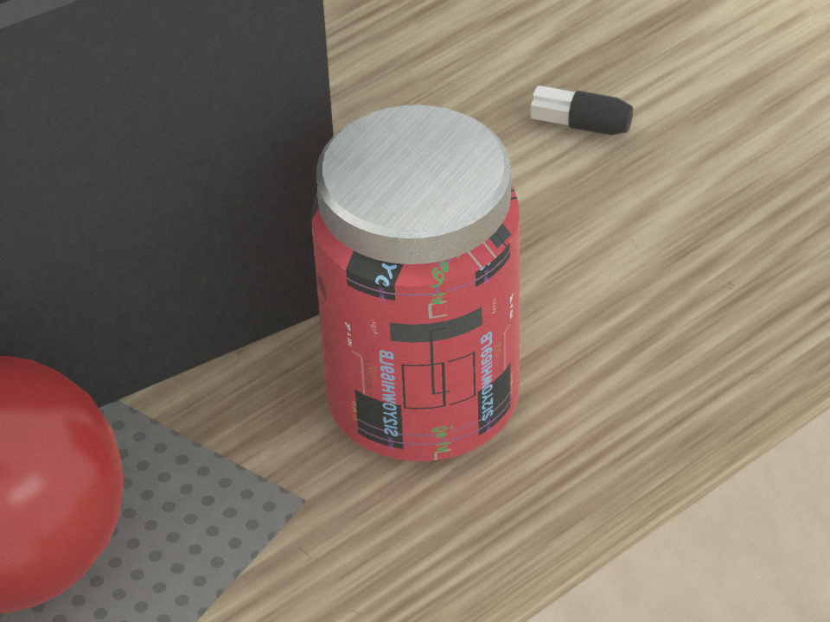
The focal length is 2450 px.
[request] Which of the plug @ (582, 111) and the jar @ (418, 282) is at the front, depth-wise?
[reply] The jar
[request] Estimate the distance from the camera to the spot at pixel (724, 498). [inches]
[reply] About 58.9 in
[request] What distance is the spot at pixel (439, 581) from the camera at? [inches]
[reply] About 30.7 in
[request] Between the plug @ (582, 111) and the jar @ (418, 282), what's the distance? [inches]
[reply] About 7.5 in
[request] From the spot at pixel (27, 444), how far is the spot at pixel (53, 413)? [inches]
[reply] About 0.6 in
